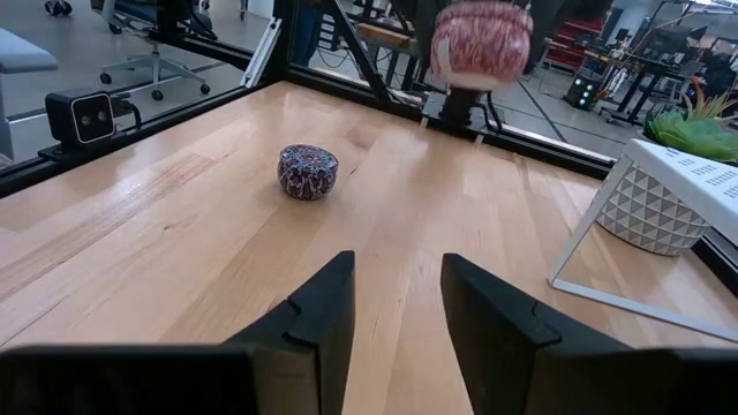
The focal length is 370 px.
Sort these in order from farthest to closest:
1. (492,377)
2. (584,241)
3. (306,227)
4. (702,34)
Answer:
1. (702,34)
2. (584,241)
3. (306,227)
4. (492,377)

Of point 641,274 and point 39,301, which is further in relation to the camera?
point 641,274

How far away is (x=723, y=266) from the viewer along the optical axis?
0.461 meters

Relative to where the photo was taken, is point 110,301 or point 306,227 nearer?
point 110,301

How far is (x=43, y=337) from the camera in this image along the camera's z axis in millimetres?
208

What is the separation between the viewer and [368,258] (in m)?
0.336

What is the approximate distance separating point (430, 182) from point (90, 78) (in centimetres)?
262.7

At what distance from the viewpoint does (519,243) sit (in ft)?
1.383

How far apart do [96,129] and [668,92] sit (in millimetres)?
4906

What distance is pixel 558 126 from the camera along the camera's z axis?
3.330 m

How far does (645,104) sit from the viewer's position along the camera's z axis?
152.39 inches

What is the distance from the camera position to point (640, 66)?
3805 millimetres

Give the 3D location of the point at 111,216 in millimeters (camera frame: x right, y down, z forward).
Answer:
(-207, 8, 302)

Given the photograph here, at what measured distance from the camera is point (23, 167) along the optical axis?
1.050ft

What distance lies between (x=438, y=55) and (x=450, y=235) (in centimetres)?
21.1

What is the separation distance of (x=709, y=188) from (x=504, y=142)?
48.9cm

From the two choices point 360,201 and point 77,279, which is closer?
point 77,279

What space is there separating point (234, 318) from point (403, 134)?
0.458 meters

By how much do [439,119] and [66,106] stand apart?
54.7 cm

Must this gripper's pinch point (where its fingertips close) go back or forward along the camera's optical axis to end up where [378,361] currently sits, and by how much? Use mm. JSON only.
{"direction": "forward", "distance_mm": 138}

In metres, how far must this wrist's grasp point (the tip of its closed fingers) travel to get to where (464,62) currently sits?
0.168

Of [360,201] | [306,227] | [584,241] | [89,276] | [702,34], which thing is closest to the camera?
[89,276]

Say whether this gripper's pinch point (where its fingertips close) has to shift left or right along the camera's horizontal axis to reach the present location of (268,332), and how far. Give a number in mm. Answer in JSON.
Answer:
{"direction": "left", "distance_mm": 27}

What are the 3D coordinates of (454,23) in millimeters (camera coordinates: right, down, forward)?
(54, -112, 228)

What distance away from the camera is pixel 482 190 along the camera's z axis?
0.517 metres

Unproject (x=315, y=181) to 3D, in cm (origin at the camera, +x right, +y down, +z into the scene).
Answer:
(-5.1, -2.5, 37.6)

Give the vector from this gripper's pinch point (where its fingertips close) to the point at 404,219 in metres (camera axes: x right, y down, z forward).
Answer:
(0.030, -0.005, 0.297)
